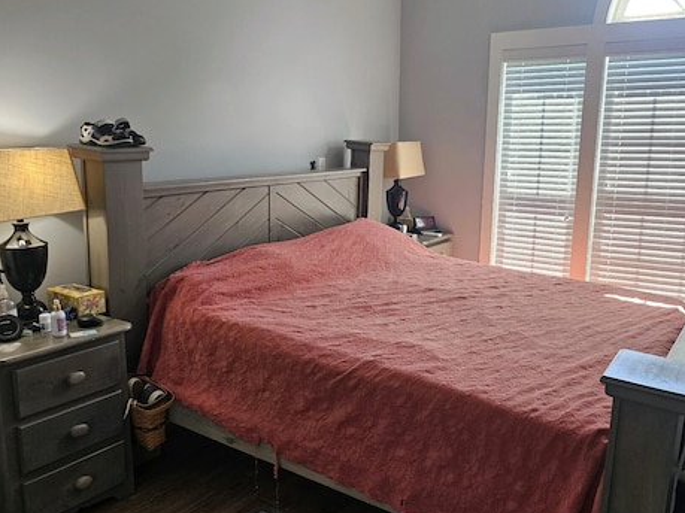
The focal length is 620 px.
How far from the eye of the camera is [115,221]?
2.52 metres

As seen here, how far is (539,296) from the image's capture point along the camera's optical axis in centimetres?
293

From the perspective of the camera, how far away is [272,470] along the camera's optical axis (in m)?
2.57

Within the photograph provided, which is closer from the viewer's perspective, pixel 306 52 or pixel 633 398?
pixel 633 398

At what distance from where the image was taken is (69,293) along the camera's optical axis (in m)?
2.42

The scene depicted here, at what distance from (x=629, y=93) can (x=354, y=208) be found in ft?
6.05

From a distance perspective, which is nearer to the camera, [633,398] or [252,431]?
[633,398]

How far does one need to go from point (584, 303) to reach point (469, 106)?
201cm

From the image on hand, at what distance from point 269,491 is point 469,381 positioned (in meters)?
1.04

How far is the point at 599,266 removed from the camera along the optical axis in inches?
157

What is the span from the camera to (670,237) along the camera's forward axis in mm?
3700

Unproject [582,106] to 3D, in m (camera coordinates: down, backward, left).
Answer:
(-0.96, -3.88, -1.54)

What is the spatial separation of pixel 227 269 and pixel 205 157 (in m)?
0.68

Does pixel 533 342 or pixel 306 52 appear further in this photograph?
pixel 306 52

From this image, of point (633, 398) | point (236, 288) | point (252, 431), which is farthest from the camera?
point (236, 288)

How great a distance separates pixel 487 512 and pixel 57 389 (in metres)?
1.45

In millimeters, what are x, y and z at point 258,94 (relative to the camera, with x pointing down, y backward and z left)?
(-891, -3432, 456)

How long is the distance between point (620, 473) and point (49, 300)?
2.11 m

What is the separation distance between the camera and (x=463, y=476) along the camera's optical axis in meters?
1.74

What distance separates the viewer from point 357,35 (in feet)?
13.5

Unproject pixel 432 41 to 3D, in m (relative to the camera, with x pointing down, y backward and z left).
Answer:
(-1.56, -4.44, -0.65)

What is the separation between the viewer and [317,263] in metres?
3.11

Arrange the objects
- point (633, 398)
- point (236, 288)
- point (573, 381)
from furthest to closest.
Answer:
1. point (236, 288)
2. point (573, 381)
3. point (633, 398)
